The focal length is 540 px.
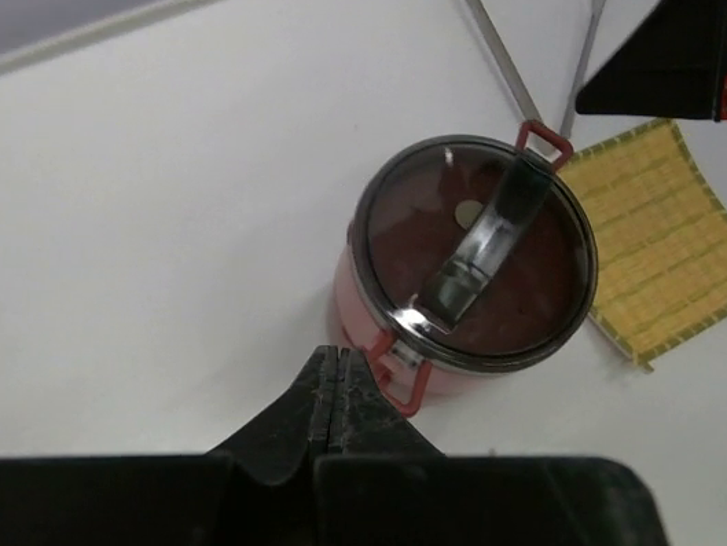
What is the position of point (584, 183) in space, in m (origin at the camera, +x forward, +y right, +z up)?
(0.541, 0.221, 0.089)

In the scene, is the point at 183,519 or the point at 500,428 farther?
the point at 500,428

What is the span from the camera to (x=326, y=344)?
445mm

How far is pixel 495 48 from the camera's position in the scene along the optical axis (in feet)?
1.936

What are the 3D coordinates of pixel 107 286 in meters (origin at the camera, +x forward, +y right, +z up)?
(0.430, -0.206, -0.011)

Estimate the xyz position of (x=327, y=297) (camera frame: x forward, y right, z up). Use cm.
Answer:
(45.9, -3.0, -2.1)

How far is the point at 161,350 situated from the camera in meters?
0.419

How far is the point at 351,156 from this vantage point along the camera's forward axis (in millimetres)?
514

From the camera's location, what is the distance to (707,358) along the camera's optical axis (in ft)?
1.637

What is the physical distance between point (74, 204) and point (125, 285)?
0.282 ft

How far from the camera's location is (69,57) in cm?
50.4

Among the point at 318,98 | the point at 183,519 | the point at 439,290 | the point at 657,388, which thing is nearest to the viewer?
the point at 183,519

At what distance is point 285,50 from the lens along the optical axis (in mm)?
547

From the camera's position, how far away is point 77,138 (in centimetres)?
47.4

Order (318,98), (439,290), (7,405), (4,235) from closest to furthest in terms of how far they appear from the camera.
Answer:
1. (439,290)
2. (7,405)
3. (4,235)
4. (318,98)

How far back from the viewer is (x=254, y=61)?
536 mm

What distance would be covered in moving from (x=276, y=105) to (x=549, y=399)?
36.8 centimetres

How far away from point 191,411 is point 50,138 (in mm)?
272

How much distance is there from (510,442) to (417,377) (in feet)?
0.692

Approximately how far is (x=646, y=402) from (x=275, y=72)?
46.5cm

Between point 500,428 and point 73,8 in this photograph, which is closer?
point 500,428

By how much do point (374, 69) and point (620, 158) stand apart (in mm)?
269

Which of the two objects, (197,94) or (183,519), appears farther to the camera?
(197,94)
